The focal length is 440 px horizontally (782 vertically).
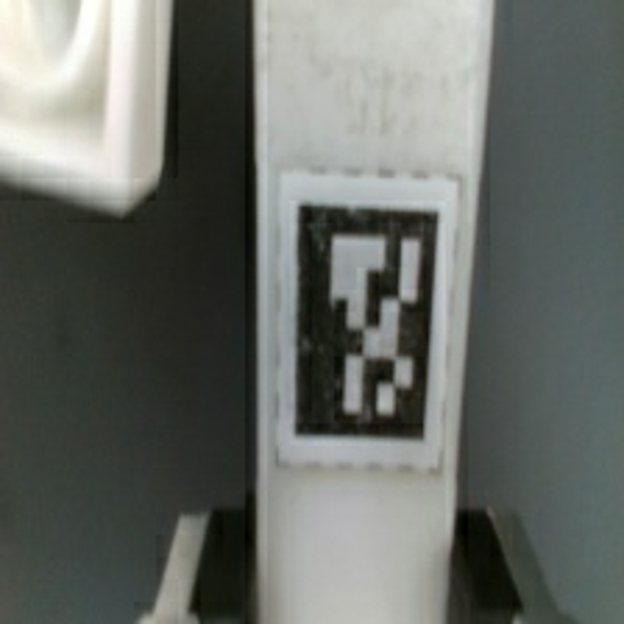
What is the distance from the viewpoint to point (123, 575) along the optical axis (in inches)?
6.26

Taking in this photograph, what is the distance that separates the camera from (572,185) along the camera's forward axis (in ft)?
0.49

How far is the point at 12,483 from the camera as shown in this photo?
0.15 metres

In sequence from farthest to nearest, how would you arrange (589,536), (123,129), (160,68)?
(589,536)
(160,68)
(123,129)

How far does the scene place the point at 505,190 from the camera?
14.9 centimetres

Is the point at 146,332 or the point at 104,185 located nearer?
the point at 104,185

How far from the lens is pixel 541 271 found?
0.15 metres

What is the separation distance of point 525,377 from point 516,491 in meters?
0.03

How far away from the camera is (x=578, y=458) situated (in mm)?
166

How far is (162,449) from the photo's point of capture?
0.503 ft

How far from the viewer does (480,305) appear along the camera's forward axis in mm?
154

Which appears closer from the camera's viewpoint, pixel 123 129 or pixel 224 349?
pixel 123 129

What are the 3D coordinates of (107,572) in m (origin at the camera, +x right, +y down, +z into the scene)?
(-0.075, 0.054, 0.158)

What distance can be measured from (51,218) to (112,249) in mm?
19

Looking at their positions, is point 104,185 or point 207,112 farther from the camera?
point 207,112

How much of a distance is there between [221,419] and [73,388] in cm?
4.9

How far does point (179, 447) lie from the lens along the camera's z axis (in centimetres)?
15.3

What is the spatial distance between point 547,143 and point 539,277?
2.6cm

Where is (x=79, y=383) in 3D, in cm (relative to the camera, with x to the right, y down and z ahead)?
(-7.9, 1.4, 14.8)

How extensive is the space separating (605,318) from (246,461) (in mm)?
132

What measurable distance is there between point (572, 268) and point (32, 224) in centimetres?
18.0

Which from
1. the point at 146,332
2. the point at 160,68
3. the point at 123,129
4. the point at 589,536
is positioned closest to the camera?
the point at 123,129

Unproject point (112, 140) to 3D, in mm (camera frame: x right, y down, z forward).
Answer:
(-48, -22, 105)
